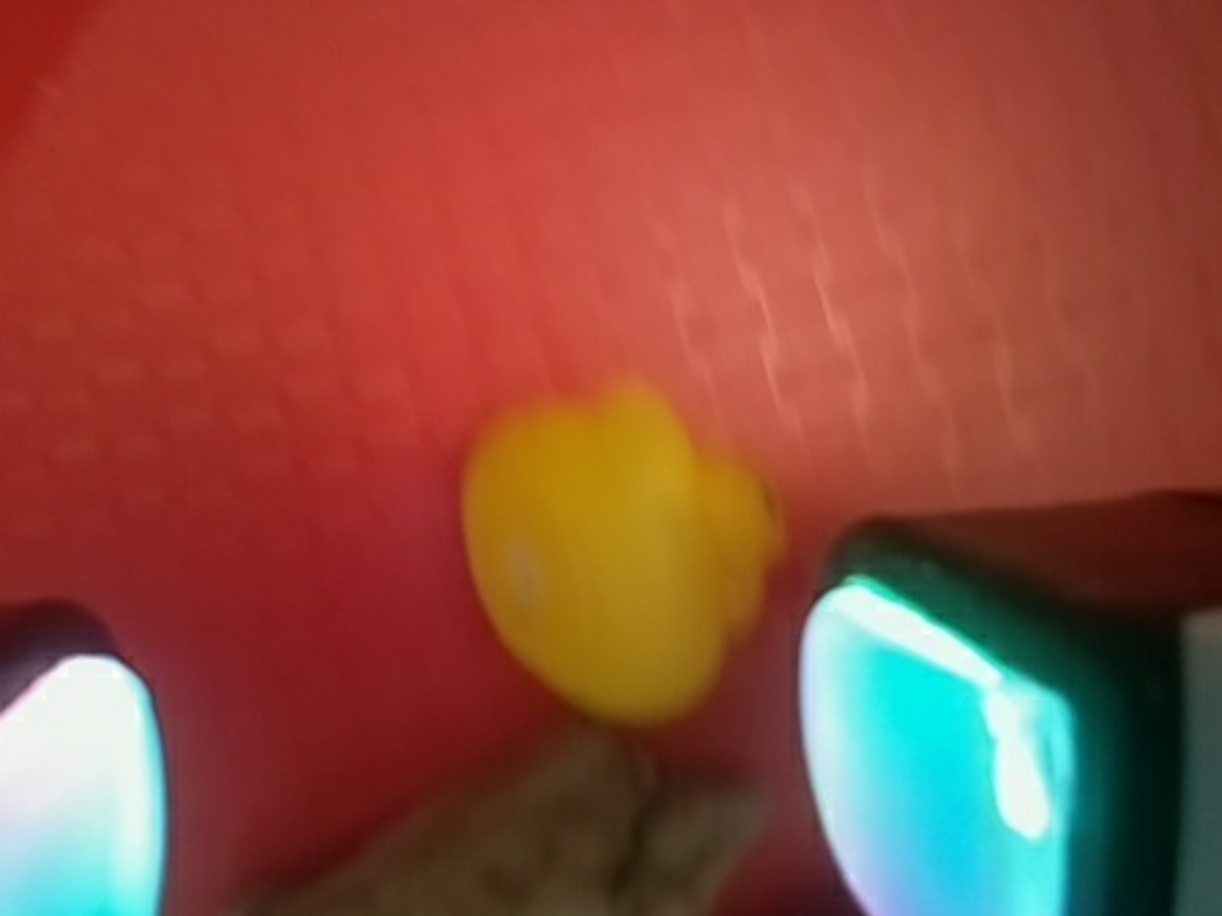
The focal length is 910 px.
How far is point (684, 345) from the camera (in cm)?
10.8
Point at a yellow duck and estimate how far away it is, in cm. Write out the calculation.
Position in the image: (621, 545)
Endpoints: (482, 440), (729, 643)
Size in pixels = √((729 − 482)² + (643 − 440)²) = 320 px
Real size ≈ 3.5 cm
Distance = focal length × real size / size in pixels = 910 × 3.5 / 320 = 10.0 cm
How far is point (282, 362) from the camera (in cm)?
11.3
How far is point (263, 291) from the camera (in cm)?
11.4
